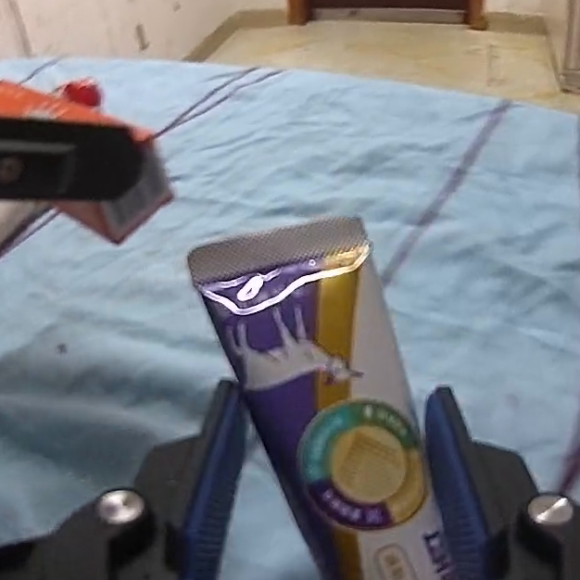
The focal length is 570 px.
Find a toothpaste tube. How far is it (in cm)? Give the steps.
Location: (295, 299)
Edges: (285, 492), (423, 452)
Size in pixels = √((423 − 285)² + (492 − 452)²) = 144 px
True size ≈ 2.7 cm
Distance from the camera = focal length × true size / size in pixels = 570 × 2.7 / 144 = 10.7 cm
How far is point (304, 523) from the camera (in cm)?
10.1
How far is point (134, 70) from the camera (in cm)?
37.6
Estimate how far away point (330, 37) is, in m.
2.354
